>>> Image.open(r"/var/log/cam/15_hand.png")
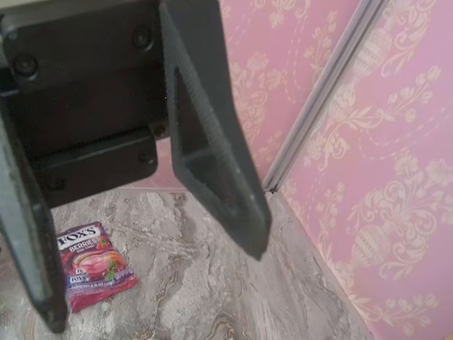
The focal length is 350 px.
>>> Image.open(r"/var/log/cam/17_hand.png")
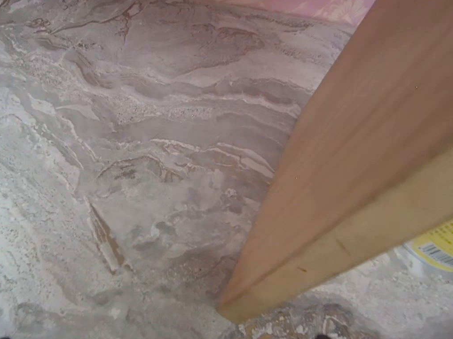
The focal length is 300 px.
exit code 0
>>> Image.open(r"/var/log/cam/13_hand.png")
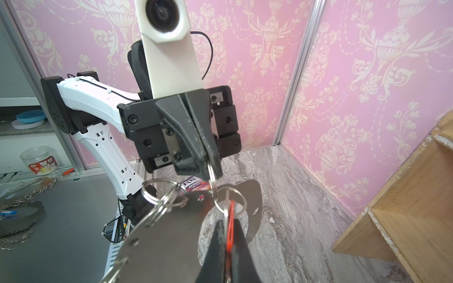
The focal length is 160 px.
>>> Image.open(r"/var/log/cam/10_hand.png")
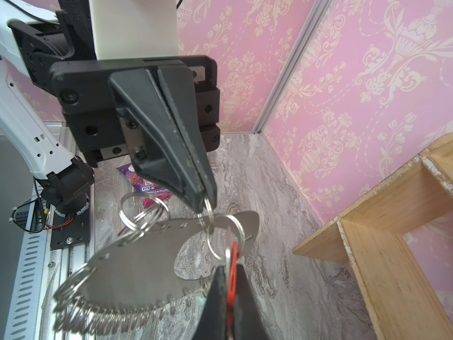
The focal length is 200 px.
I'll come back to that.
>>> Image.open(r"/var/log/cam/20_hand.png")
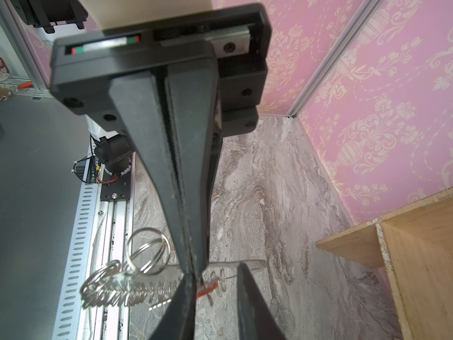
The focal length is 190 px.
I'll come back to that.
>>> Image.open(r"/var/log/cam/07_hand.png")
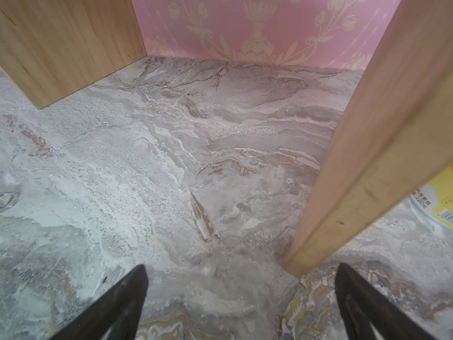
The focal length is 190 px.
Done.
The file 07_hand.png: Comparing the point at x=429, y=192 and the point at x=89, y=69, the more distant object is the point at x=89, y=69.
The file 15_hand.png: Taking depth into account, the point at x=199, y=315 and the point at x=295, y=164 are 53.7 cm apart.
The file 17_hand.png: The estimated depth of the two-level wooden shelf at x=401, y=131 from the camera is 9.2 cm.
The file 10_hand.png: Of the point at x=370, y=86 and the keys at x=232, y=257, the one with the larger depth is the point at x=370, y=86.
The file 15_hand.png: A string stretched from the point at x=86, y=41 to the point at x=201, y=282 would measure 63.3 cm.
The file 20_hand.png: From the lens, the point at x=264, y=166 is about 71.6 cm away.
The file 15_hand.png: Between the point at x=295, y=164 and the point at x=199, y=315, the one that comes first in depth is the point at x=199, y=315.
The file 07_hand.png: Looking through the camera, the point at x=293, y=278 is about 15.4 cm away.
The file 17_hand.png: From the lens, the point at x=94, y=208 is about 19.9 cm away.
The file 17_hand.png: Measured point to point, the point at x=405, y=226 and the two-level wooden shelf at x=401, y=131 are 2.4 cm apart.
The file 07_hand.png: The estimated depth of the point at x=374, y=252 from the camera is 16.3 cm.
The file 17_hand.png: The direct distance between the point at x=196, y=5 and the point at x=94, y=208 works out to 28.3 cm.
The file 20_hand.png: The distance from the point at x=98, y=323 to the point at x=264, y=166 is 60.1 cm.
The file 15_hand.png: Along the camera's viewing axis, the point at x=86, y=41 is 11.5 cm out.
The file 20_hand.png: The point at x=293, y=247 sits 58.6 cm from the camera.
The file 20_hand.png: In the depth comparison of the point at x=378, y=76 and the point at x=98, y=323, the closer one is the point at x=98, y=323.
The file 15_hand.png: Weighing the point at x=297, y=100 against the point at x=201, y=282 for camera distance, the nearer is the point at x=201, y=282.
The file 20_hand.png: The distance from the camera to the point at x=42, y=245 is 39.9 cm.
